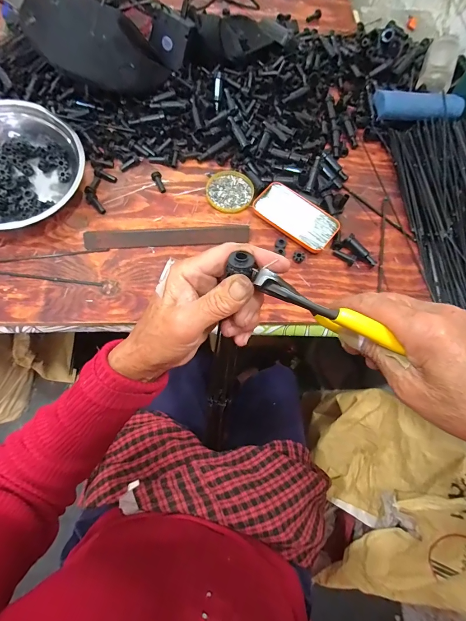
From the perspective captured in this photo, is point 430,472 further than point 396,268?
Yes

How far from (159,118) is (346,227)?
1.329 ft

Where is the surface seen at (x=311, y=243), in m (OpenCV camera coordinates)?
(0.136, -0.115, 0.539)

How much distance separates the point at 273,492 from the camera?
0.48m

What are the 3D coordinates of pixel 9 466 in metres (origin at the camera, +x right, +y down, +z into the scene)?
(-0.202, 0.141, 0.283)

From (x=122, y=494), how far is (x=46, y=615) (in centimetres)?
30.9

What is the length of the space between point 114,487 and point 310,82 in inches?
33.65

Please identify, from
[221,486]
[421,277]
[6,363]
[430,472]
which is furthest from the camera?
[6,363]

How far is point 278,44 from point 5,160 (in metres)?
0.59

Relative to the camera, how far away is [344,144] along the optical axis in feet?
2.03

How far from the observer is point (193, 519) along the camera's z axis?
429 millimetres

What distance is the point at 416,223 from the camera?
0.57 m

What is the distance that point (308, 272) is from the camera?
52.7 cm

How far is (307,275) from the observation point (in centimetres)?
52.7

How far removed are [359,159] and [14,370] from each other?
114.4cm

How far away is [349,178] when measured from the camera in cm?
60.4

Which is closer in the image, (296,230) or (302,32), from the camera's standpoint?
(296,230)

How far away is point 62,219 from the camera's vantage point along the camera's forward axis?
531 millimetres

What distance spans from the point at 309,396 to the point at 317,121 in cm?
92.1

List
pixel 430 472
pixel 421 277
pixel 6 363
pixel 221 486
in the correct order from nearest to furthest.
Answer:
pixel 221 486
pixel 421 277
pixel 430 472
pixel 6 363

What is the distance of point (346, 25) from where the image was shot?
78.9cm

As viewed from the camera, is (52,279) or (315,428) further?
(315,428)

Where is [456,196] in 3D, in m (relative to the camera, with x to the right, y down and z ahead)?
(0.400, -0.204, 0.561)
